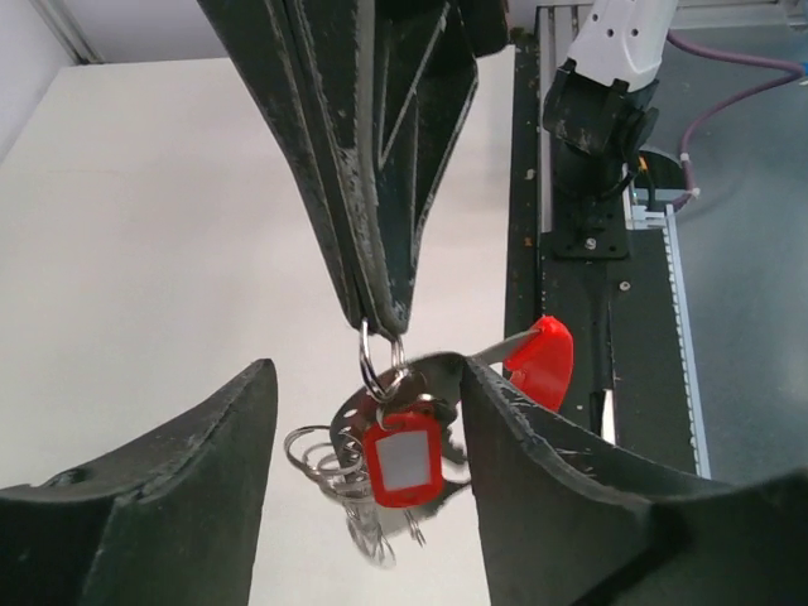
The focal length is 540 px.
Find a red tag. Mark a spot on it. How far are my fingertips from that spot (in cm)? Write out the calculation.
Where the fingertips would meet: at (368, 369), depth ~ 14.9 cm
Red tag: at (403, 447), depth ~ 14.1 cm
Ahead = object depth - fingertip depth = 14.1 - 14.9 = -0.8 cm
Right of the fingertips ~ 0.9 cm
Down from the fingertips ~ 1.9 cm
Total distance = sqrt(ahead**2 + right**2 + down**2) = sqrt((-0.8)**2 + 0.9**2 + 1.9**2) = 2.2 cm
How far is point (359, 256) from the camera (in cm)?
11.9
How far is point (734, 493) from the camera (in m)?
0.041
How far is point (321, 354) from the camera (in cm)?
53.6
